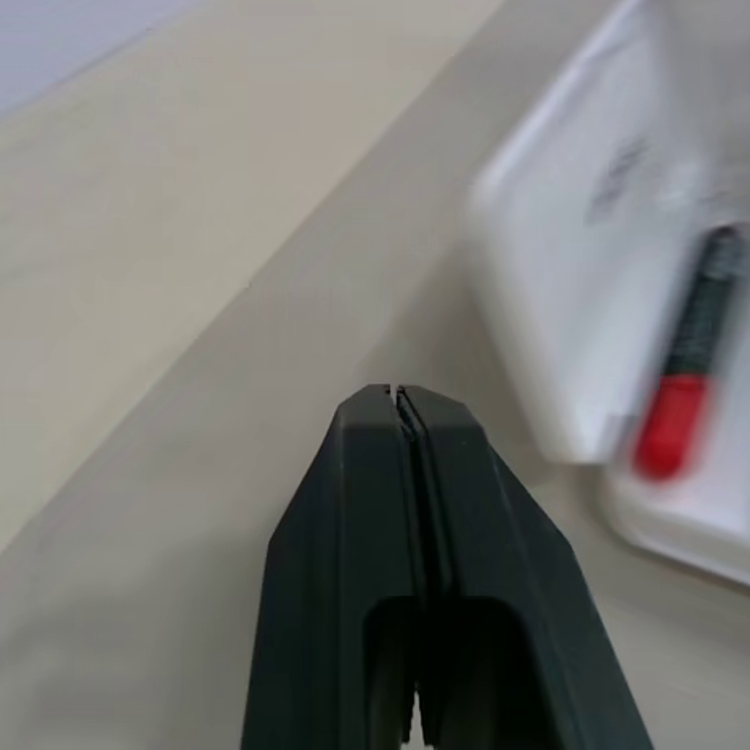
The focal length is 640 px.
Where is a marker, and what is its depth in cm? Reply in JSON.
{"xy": [667, 437], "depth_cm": 16.4}
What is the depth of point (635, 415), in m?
0.18
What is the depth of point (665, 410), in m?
0.17
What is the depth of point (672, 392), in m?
0.17
